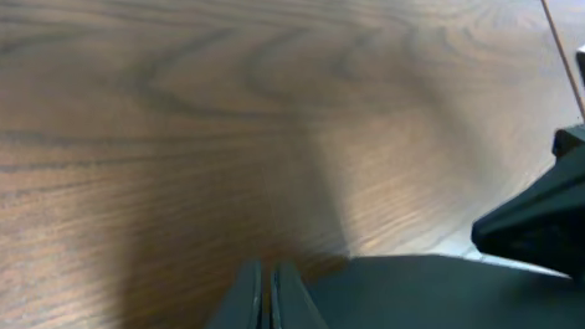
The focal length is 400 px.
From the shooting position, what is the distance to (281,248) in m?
0.31

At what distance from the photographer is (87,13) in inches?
9.59

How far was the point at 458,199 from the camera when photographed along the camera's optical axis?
1.579 feet

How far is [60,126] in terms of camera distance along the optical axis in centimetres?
22.2

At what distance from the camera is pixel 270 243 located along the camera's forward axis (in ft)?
0.99

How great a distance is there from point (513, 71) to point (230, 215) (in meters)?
0.58

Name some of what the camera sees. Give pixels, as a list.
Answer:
- lid (422, 315)

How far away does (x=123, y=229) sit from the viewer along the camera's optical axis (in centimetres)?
23.6

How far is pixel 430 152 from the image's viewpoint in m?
0.46

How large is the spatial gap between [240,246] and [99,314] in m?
0.10

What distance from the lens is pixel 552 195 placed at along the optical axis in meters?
0.22

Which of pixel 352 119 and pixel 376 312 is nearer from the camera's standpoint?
pixel 376 312

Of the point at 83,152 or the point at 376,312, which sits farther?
the point at 376,312

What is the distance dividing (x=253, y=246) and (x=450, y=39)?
1.380 ft

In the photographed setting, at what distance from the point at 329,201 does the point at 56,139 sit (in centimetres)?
21.4

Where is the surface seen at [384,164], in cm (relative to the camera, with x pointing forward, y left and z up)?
(40.5, -8.9, 0.1)

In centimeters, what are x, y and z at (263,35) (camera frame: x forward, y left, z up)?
(33.7, 2.5, 11.0)

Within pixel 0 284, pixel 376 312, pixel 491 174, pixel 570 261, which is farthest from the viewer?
pixel 491 174
